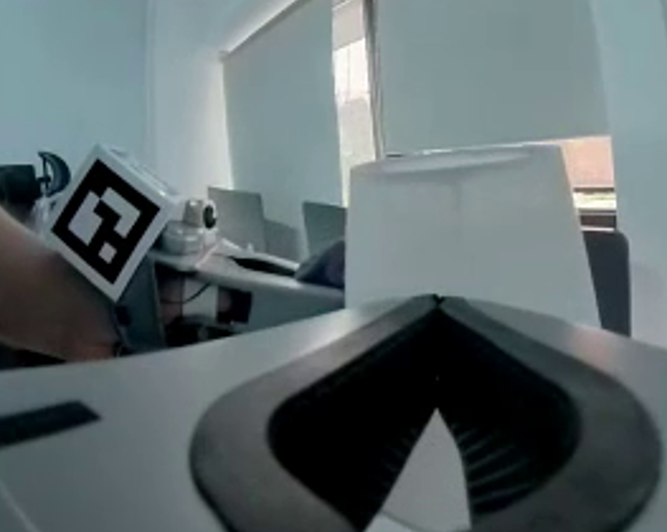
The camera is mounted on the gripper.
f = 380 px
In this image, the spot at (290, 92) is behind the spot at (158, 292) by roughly 1186mm.
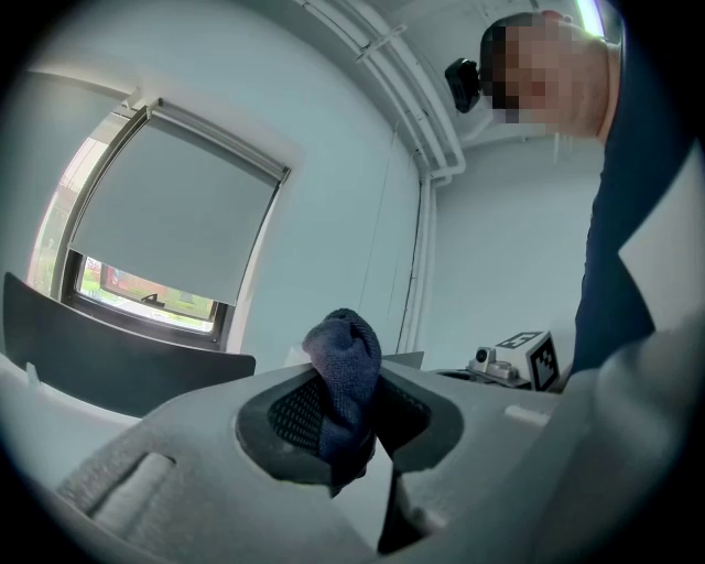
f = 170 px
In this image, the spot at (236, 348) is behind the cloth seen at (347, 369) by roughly 380mm.
